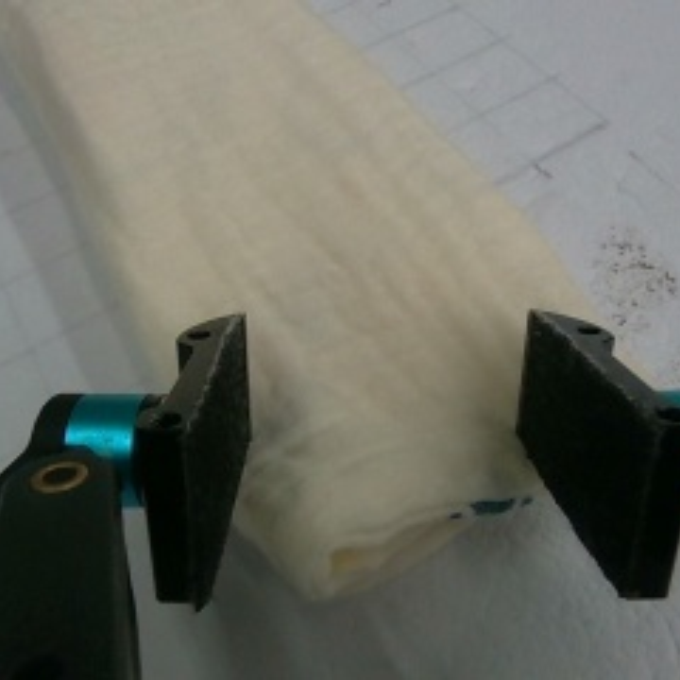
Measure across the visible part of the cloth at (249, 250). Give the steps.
Real size ≈ 7.7 cm
Opposite edges: (133, 315), (445, 141)
Size in pixels = √((445 − 133)² + (315 − 141)²) = 357 px
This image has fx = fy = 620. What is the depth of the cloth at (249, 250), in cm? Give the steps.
Depth = focal length × real size ÷ size in pixels = 620 × 7.7 ÷ 357 = 13.4 cm
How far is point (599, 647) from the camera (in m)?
0.095
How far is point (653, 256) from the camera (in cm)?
13.0
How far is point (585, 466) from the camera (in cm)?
7.7
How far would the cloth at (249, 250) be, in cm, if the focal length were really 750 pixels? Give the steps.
Depth = focal length × real size ÷ size in pixels = 750 × 7.7 ÷ 357 = 16.2 cm
